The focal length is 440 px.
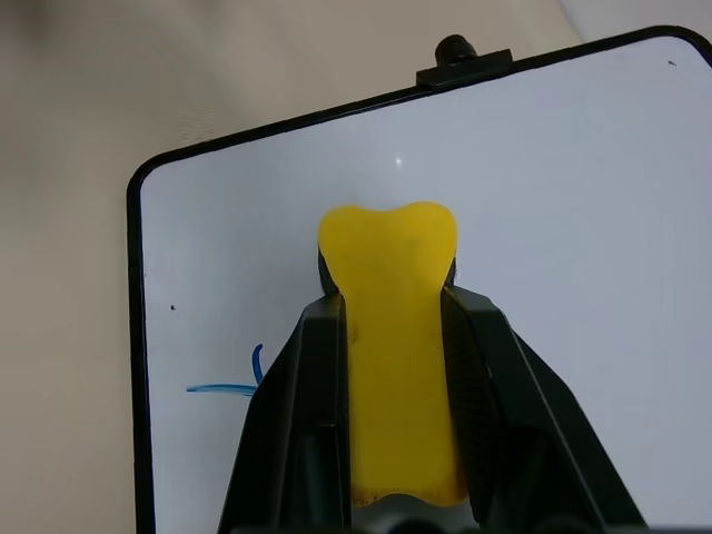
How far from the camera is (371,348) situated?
0.090 m

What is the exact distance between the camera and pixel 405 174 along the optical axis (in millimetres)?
124

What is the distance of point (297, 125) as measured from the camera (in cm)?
13.7

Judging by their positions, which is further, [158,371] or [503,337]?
[158,371]

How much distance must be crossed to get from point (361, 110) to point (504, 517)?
0.112m

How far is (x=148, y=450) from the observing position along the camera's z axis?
0.107 metres

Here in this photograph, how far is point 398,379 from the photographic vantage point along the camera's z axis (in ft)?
0.287

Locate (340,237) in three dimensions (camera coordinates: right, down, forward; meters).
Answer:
(-0.002, -0.007, 0.106)

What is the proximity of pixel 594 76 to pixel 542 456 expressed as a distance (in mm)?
115

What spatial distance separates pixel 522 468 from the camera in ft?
0.204

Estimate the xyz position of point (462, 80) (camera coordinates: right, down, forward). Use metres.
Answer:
(0.034, -0.056, 0.131)

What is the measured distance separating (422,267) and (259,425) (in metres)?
0.052

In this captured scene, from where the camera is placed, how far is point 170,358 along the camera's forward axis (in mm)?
114

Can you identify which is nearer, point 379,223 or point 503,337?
point 503,337

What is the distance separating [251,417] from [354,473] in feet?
0.090

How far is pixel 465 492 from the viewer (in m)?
0.078

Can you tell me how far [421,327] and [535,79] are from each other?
0.088 metres

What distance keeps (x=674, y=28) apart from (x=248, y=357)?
152 millimetres

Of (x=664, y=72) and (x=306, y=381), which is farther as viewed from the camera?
(x=664, y=72)

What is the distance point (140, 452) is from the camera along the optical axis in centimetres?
10.8

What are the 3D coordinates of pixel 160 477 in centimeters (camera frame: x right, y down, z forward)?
(-4.5, 5.0, 10.4)
